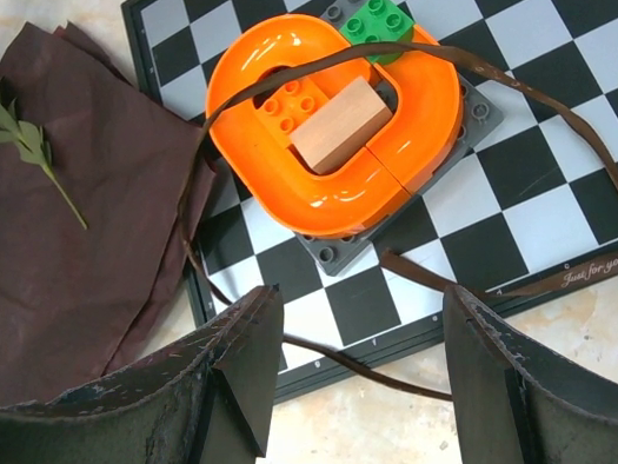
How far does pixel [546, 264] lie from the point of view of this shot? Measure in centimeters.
24.1 cm.
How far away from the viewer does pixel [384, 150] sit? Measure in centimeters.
25.9 cm.
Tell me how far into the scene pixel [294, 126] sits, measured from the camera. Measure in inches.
11.0 in.
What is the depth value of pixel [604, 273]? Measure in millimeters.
216 mm.
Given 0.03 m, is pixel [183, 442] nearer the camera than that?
No.
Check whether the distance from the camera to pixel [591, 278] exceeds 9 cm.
Yes.
